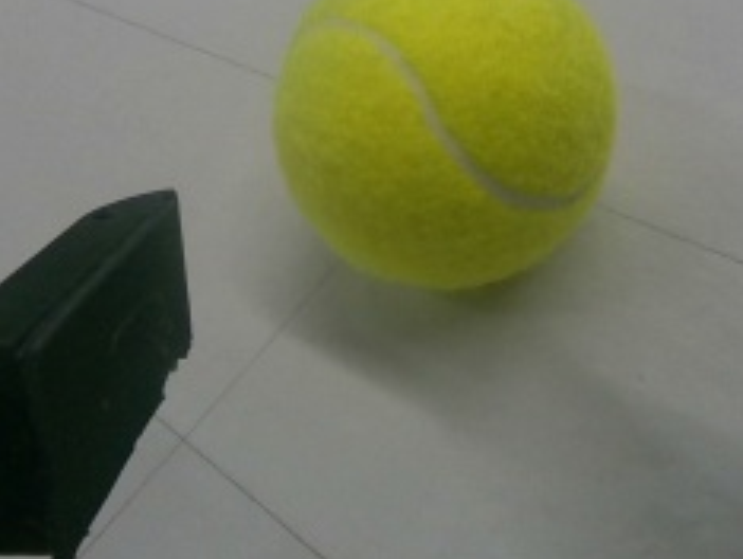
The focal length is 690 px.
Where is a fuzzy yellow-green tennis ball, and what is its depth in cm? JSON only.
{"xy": [442, 119], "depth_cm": 10.8}
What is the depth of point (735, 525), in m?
0.113
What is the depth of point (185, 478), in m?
0.136
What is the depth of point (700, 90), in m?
0.178
